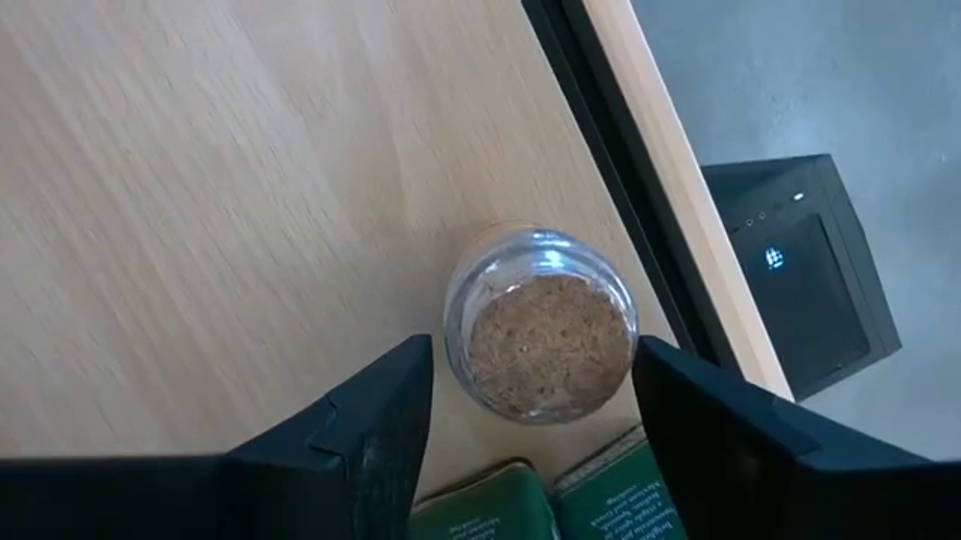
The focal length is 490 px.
depth reading for the small jar @ 538,306: 8.9 cm.
the small jar @ 538,306 vertical alignment error from the tool axis, hand camera: Up by 1.9 cm.
